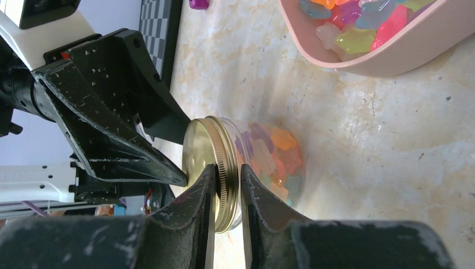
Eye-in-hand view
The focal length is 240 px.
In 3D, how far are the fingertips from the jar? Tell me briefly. Distance from the fingertips to the jar: 1.7 centimeters.
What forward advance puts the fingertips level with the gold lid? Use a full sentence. The approach depth from the fingertips to the gold lid is about 1.5 centimeters.
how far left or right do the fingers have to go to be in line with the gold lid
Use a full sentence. Compared with the fingertips, the gold lid sits off to the side by 1.5 centimeters to the left.
